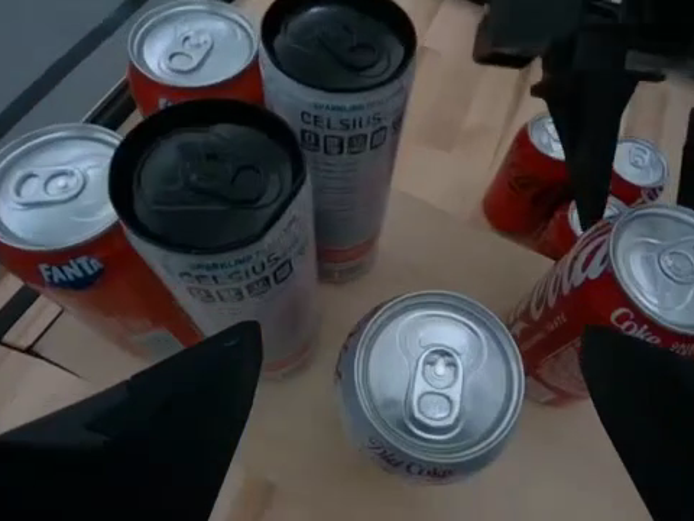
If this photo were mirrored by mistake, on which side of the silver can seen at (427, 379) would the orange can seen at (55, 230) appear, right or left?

right

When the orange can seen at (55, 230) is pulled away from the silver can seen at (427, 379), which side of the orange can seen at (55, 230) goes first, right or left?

left

